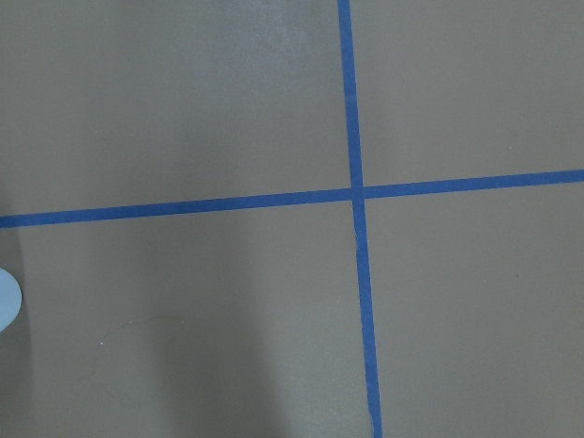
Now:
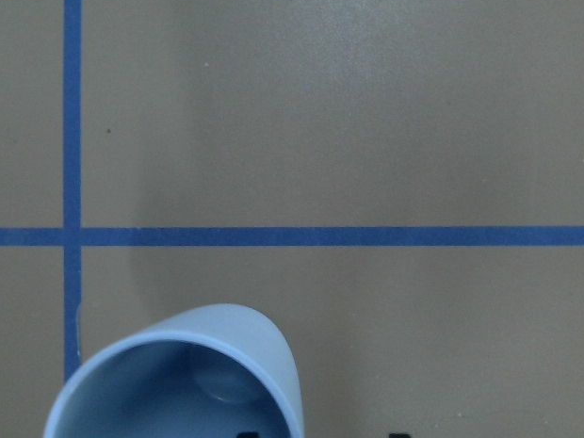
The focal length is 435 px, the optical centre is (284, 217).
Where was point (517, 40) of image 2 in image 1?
[149, 91]
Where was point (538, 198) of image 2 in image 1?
[169, 186]
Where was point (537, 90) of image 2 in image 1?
[163, 121]
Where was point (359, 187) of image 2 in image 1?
[62, 187]
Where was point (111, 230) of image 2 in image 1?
out of view
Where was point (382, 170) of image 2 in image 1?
[75, 175]
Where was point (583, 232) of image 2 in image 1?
[197, 204]
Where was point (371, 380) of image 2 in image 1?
[79, 305]
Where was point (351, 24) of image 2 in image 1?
[50, 87]
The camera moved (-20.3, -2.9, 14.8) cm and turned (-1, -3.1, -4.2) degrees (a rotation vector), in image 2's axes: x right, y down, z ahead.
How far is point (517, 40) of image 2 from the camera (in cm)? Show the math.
In image 1: (149, 91)
Lens distortion: small
With the camera's turn undone = (149, 91) rotated by (1, 3.1, 4.2) degrees = (183, 76)
Disparity in x = 183 - 517 = -334 px
Pixels from centre = 183 - 284 = -101 px
Depth = (focal length × move right - pixels from centre × move ahead) / disparity = (435 × (-20.3) - (-101) × 14.8) / (-334) = (-8830.5 - (-1494.8)) / (-334) = -7335.7 / (-334) = 22.0 cm
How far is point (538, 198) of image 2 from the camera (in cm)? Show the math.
In image 1: (169, 186)
Lens distortion: small
With the camera's turn undone = (169, 186) rotated by (1, 3.1, 4.2) degrees = (196, 171)
Disparity in x = 196 - 538 = -342 px
Pixels from centre = 196 - 284 = -88 px
Depth = (focal length × move right - pixels from centre × move ahead) / disparity = (435 × (-20.3) - (-88) × 14.8) / (-342) = (-8830.5 - (-1302.4)) / (-342) = -7528.1 / (-342) = 22.0 cm
